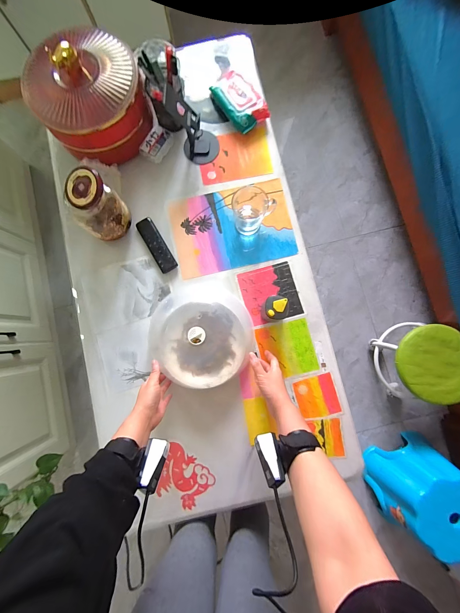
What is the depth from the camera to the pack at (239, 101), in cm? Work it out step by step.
Opposite edges: (221, 75), (264, 121)
Real size parallel to the image plane ≈ 16.5 cm
Size in pixels = √((264 - 221)² + (121 - 75)²) = 63 px
Focal length ≈ 250 px
Distance = focal length × real size / size in pixels = 250 × 16.5 / 63 = 65.5 cm
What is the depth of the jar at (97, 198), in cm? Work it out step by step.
Opposite edges: (70, 171), (120, 238)
Real size parallel to the image plane ≈ 18.9 cm
Size in pixels = √((120 - 70)² + (238 - 171)²) = 84 px
Distance = focal length × real size / size in pixels = 250 × 18.9 / 84 = 56.2 cm
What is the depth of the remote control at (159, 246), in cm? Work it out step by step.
Opposite edges: (141, 219), (171, 271)
Real size parallel to the image plane ≈ 15.0 cm
Size in pixels = √((171 - 141)² + (271 - 219)²) = 60 px
Distance = focal length × real size / size in pixels = 250 × 15.0 / 60 = 62.5 cm
